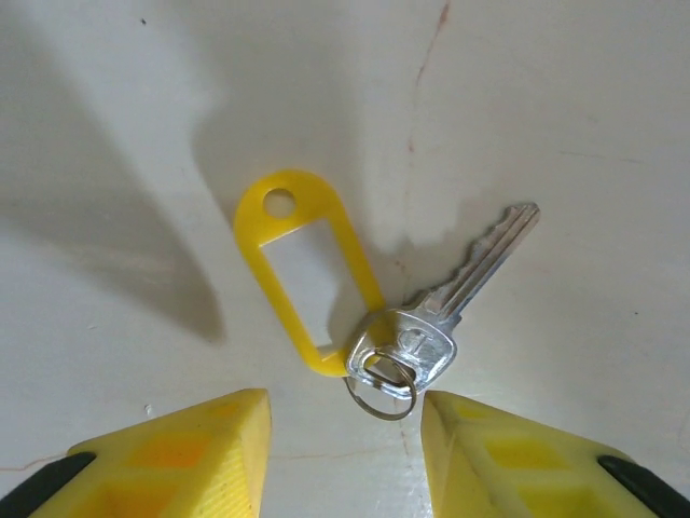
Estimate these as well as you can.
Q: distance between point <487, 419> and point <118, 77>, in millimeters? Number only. 89
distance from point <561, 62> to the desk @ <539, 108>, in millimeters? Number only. 9
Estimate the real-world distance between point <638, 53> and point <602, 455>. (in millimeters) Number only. 73
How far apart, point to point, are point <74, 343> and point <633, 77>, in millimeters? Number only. 127
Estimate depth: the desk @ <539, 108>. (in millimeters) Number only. 82
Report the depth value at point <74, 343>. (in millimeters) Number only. 91
